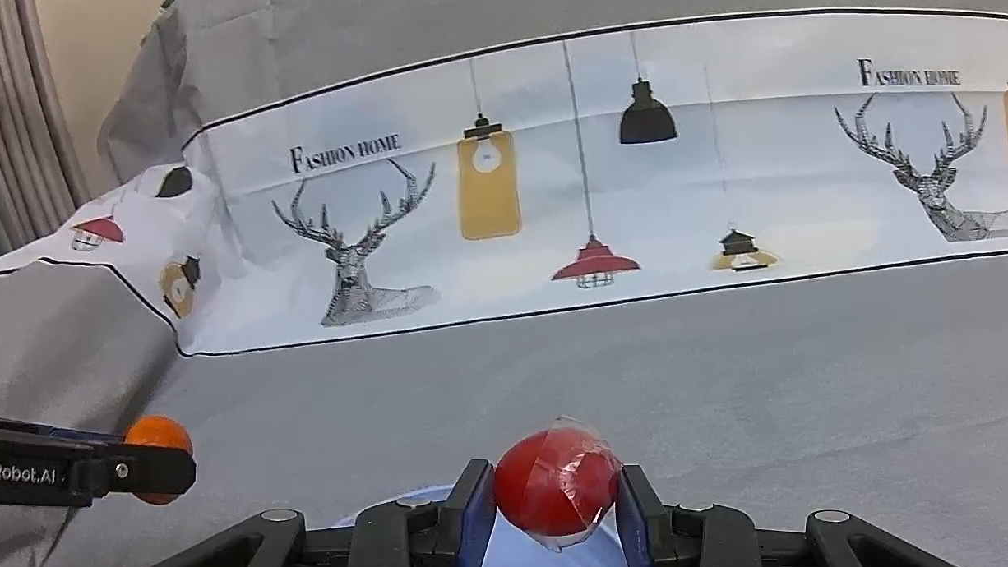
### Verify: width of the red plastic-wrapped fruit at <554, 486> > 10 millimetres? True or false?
true

